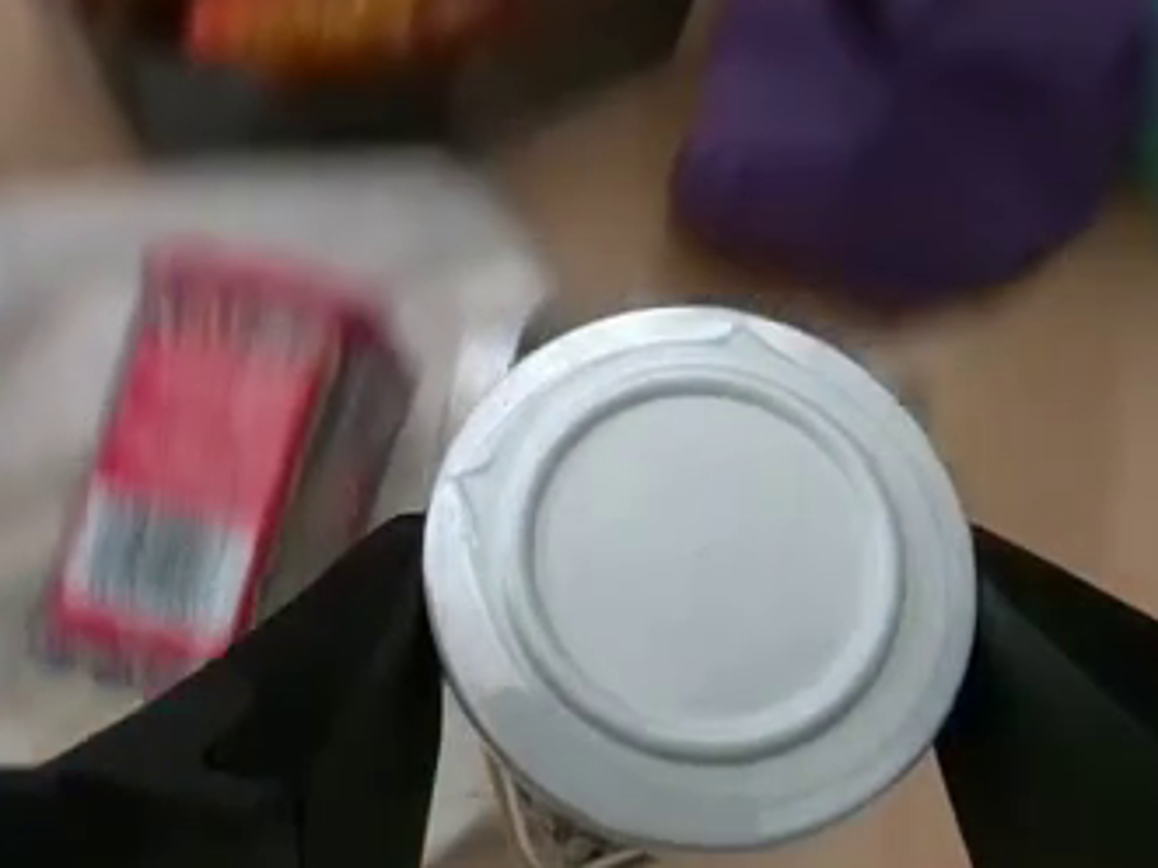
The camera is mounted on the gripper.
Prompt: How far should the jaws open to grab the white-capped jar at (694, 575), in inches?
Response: About 1.7in across.

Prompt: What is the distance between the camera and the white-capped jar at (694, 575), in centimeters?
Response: I'd say 8.6cm.

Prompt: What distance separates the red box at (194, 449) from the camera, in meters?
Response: The red box at (194, 449) sits about 0.195m away.

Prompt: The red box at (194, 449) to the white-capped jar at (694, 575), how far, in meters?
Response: Close to 0.130m.

